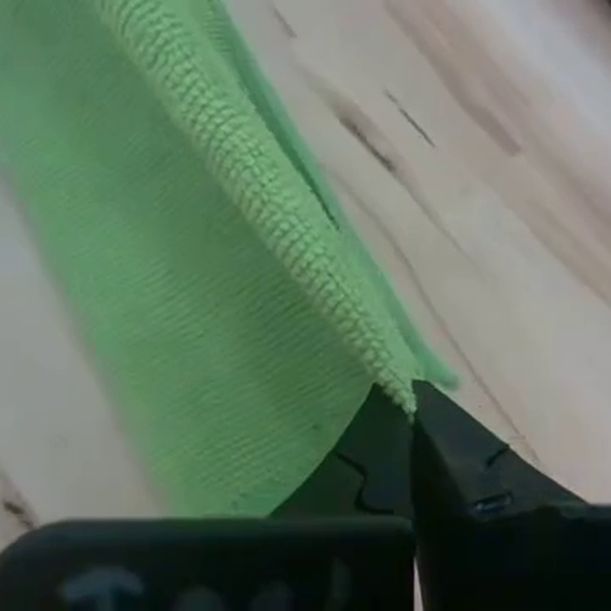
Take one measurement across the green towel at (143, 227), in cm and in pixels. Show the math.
Physical size ≈ 9.1 cm
Edge pixels: (59, 280), (296, 134)
Size in pixels = √((296 − 59)² + (280 − 134)²) = 278 px
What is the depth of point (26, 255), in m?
0.162
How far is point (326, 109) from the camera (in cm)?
20.0
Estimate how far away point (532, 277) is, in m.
0.197
